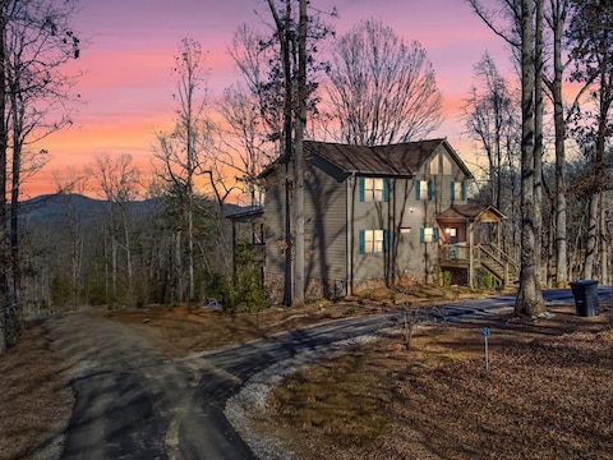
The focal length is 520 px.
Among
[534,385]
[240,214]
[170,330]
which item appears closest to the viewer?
[534,385]

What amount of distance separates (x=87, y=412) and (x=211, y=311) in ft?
50.9

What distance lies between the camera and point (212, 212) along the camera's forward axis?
4138 cm

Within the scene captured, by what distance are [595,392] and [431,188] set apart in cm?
2356

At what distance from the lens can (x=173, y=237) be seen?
46.6 meters

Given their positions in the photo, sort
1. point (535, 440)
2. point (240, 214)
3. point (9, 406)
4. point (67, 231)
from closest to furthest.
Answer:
point (535, 440) → point (9, 406) → point (240, 214) → point (67, 231)

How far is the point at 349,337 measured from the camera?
17490mm

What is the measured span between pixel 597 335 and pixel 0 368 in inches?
722

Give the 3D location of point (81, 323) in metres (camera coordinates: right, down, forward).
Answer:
(-12.21, 5.09, 28.28)

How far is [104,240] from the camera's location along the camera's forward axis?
66533 mm

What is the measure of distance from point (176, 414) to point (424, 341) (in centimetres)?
786

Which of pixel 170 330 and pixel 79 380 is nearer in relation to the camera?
pixel 79 380

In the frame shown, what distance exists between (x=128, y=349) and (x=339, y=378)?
32.1 feet

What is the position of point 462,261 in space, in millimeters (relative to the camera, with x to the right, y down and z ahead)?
(9511, 1898, 31221)

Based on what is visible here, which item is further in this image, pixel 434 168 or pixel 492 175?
pixel 492 175

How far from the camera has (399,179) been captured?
3107cm

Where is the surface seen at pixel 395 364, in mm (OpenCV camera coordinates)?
(2357, 3569, 13659)

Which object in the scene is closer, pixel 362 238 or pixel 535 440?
pixel 535 440

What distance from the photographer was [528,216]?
17120 millimetres

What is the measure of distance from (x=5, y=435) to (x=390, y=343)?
407 inches

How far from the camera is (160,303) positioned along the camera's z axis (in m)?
39.8

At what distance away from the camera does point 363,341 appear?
16763 mm

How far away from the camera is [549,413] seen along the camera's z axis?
923 centimetres
